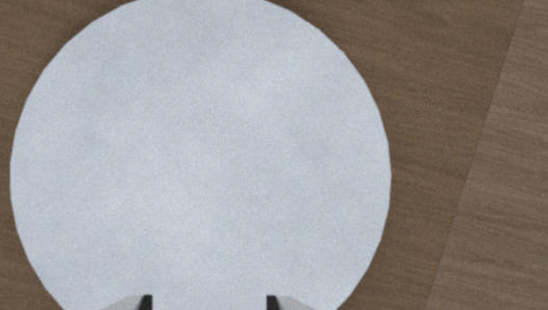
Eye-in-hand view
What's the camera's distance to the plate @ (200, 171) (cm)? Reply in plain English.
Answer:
Relative to the camera, the plate @ (200, 171) sits at a depth of 34.8 centimeters.
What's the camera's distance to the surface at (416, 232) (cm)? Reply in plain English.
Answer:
From the lens, the surface at (416, 232) is about 37.9 centimeters away.
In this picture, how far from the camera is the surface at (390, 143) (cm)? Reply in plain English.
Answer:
By my estimate, the surface at (390, 143) is 37.0 centimeters from the camera.
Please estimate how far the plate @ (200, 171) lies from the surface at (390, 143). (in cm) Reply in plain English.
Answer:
Going straight from the plate @ (200, 171) to the surface at (390, 143) covers 13.7 centimeters.
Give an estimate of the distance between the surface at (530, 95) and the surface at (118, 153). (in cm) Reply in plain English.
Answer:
The vector from the surface at (530, 95) to the surface at (118, 153) has a length of 96.2 centimeters.
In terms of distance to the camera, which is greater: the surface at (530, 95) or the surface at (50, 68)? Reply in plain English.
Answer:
Comparing how far the surface at (530, 95) and the surface at (50, 68) are from the camera, the farther is the surface at (530, 95).
